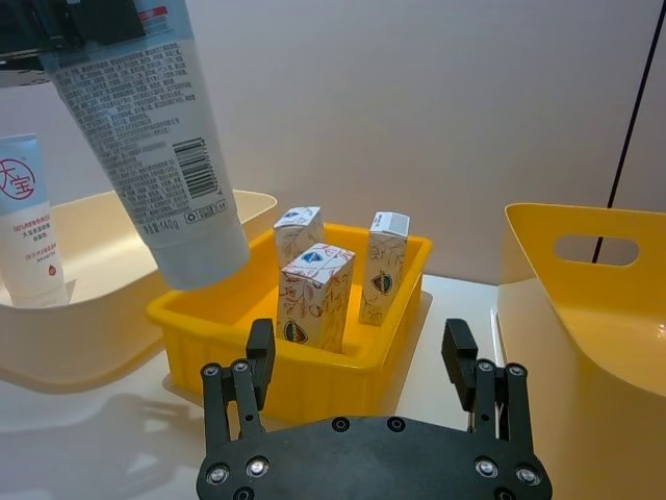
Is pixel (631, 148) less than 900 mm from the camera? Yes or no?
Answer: Yes.
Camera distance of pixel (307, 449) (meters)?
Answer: Looks like 0.113 m.
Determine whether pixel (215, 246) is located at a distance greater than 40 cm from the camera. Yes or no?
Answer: No.
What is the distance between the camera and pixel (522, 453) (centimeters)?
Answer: That's 11.1 cm.
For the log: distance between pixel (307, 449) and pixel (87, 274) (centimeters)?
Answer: Approximately 49.8 cm.
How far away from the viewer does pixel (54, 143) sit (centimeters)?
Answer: Roughly 69.4 cm.
